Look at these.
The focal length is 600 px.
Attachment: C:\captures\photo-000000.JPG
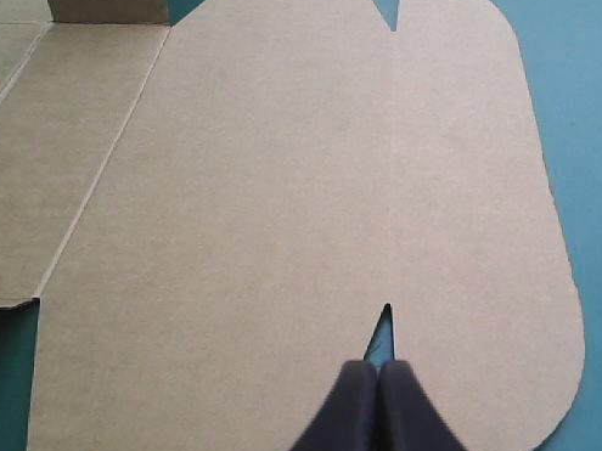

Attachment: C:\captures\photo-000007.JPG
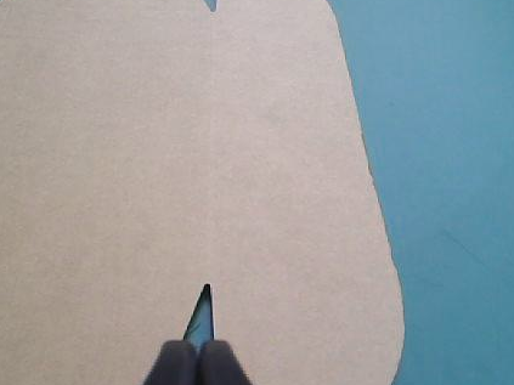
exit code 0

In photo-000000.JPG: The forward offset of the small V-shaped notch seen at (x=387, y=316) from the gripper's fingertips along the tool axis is 17.6 centimetres.
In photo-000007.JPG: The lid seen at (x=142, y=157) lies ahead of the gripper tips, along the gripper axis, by 26.5 centimetres.
